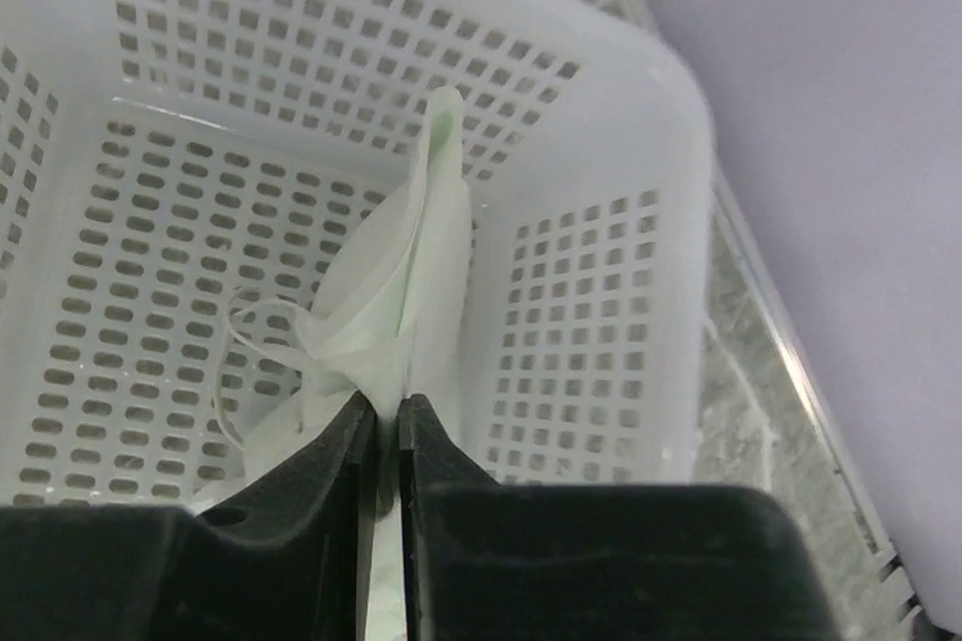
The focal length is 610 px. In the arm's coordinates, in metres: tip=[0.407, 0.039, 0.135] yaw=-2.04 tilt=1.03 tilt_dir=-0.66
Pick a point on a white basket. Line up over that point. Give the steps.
White basket: pixel (91, 159)
Going straight down, the gripper lands at: (317, 409)
Offset right in the image ≈ -0.096 m
Offset up in the image ≈ 0.101 m
Image right, in the arm's axes = (cos(yaw), sin(yaw)) = (cos(-2.04), sin(-2.04)) = (-0.452, -0.892)
Image up, in the arm's axes = (-sin(yaw), cos(yaw)) = (0.892, -0.452)
Move = offset right · image right + offset up · image up = -0.096 · (-0.452, -0.892) + 0.101 · (0.892, -0.452) = (0.133, 0.040) m
Goal = tip + move = (0.407, 0.039) + (0.133, 0.040) = (0.540, 0.079) m
Distance to move = √(0.133² + 0.040²) = 0.139 m
Already lined up (within 0.02 m)? 0.139 ≥ 0.02, so no
